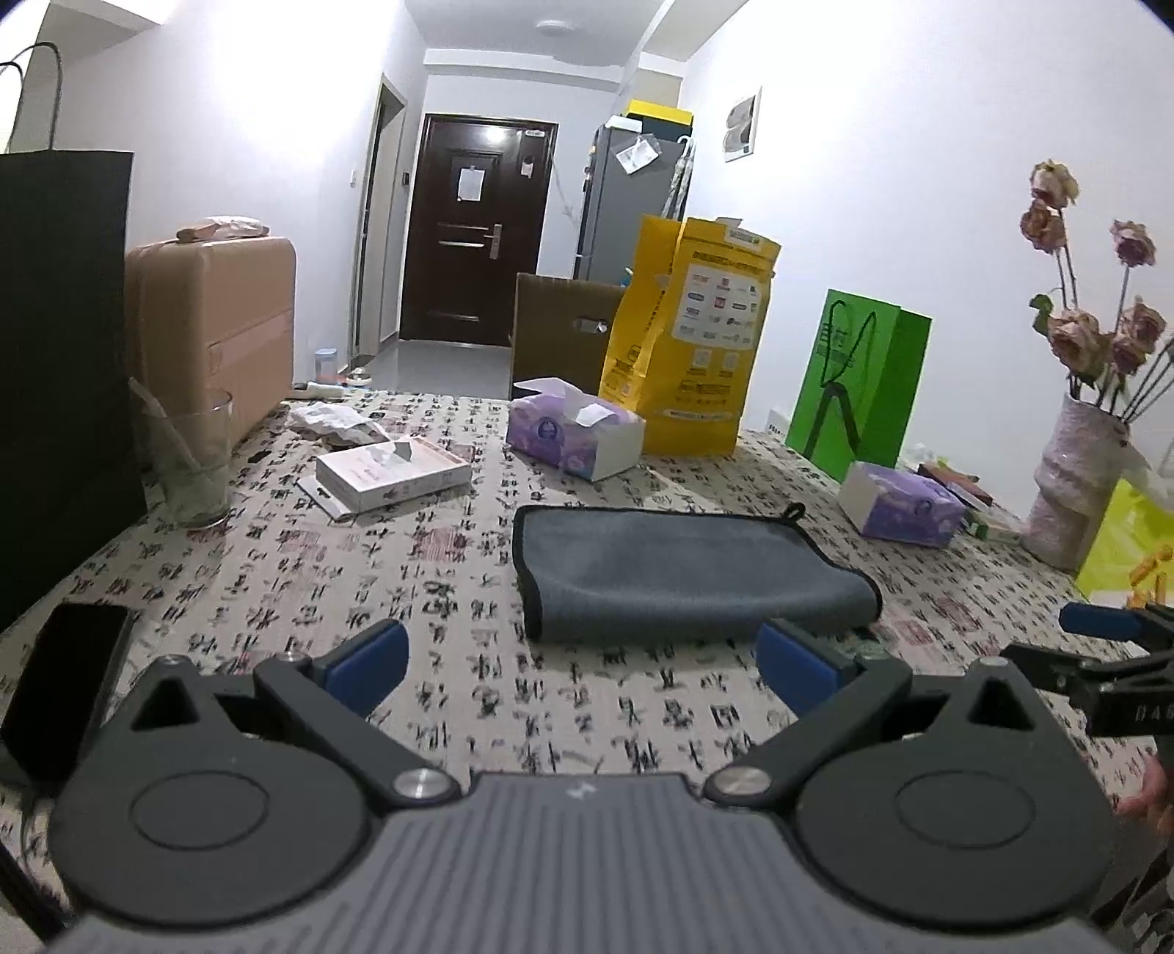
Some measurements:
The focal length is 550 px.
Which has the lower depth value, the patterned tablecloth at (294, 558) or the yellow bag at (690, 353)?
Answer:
patterned tablecloth
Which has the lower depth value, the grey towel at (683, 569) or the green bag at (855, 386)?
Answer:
grey towel
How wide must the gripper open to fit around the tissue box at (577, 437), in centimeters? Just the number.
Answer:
9.0
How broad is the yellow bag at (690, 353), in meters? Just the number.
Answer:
0.188
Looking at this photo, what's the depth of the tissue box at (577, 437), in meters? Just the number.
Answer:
0.578
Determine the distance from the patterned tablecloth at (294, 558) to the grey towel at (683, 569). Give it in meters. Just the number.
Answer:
0.304
